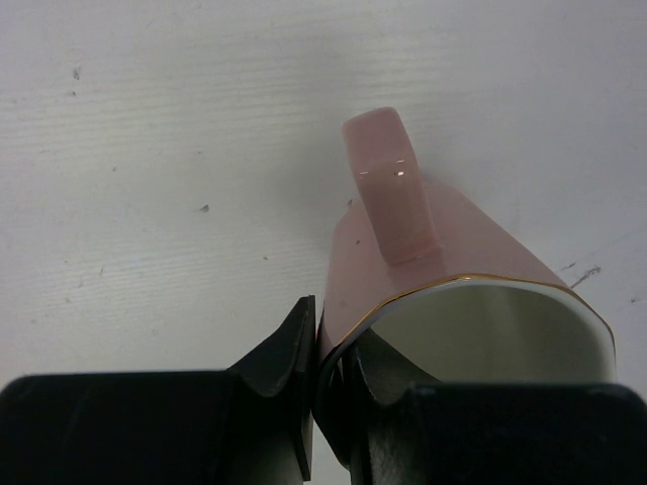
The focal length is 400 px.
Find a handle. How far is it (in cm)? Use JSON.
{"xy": [382, 161], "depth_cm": 10.1}
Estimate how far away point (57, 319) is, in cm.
22.8
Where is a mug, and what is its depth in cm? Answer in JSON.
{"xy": [426, 272], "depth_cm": 10.8}
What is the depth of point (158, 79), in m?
0.183
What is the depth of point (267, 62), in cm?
18.2
